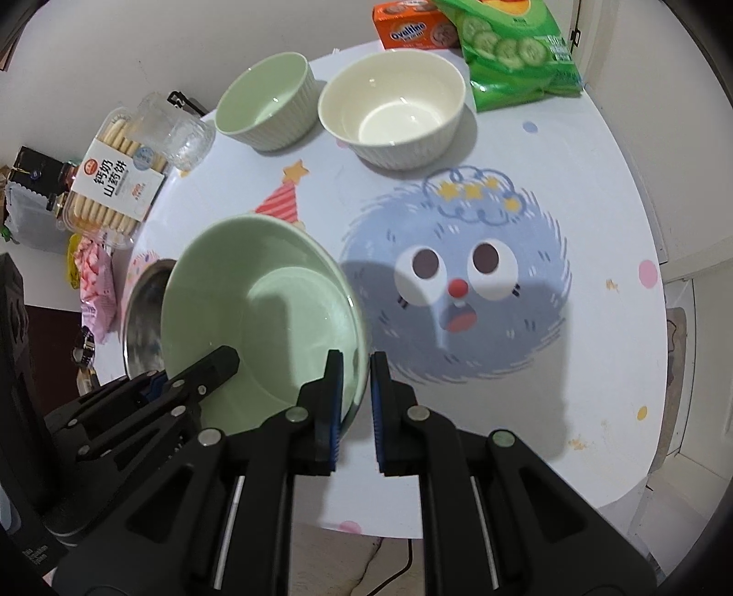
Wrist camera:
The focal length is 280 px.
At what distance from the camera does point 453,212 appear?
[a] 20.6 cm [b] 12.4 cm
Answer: a
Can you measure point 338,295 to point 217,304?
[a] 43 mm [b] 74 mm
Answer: b
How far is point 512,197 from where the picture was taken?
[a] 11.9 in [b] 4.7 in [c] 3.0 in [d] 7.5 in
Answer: d
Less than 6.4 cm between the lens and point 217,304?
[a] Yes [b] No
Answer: b
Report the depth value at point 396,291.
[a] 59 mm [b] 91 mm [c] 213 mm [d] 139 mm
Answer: c
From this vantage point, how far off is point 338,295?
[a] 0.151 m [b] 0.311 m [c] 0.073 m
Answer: a
